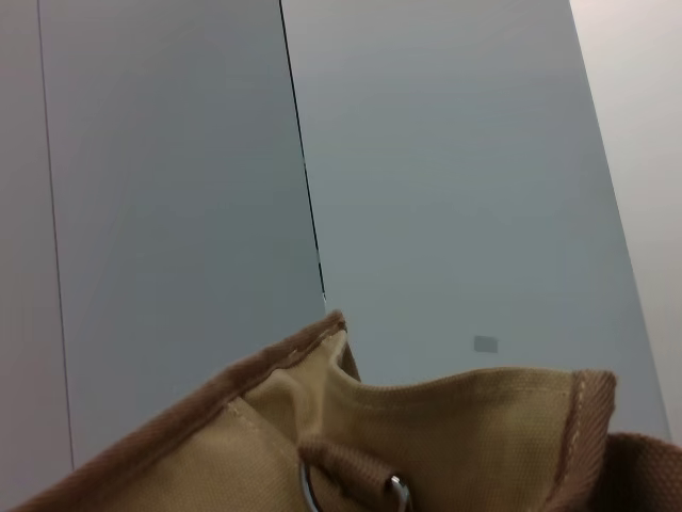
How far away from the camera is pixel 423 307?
0.88 m

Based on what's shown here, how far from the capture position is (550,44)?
909mm

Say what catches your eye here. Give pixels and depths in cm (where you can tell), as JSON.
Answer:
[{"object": "metal ring", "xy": [308, 483]}, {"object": "grey panelled wall", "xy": [426, 161], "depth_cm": 88.9}]

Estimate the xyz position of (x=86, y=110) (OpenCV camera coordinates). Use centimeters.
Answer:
(-21.3, -12.8, 56.5)

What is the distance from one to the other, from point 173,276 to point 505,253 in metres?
0.47

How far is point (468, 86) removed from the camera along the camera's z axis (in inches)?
35.34

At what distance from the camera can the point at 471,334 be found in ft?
2.87

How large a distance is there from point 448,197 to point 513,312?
177 millimetres

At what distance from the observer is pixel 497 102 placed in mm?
898

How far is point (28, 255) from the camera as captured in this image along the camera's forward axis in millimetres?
498

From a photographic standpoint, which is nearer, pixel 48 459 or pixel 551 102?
pixel 48 459

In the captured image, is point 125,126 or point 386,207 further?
point 386,207

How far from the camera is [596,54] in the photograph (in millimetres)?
921

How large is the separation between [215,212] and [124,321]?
0.17 meters

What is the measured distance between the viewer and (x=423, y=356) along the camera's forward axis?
87.1cm

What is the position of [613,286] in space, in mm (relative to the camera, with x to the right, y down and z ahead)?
(375, 37, 880)

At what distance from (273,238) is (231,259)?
0.09 meters
